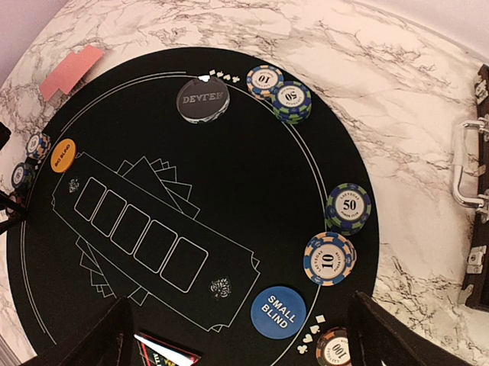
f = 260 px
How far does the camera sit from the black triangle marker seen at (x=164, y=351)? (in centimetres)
I'd say 21.1 cm.

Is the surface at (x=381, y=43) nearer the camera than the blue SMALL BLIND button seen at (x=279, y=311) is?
no

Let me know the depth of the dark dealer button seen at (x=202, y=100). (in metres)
Somewhere near 0.280 m.

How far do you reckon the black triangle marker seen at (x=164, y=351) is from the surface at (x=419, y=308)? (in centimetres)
Somewhere around 24.8 cm.

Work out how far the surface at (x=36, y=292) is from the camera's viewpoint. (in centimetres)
25.4 cm from the camera.

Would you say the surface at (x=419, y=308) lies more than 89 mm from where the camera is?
yes

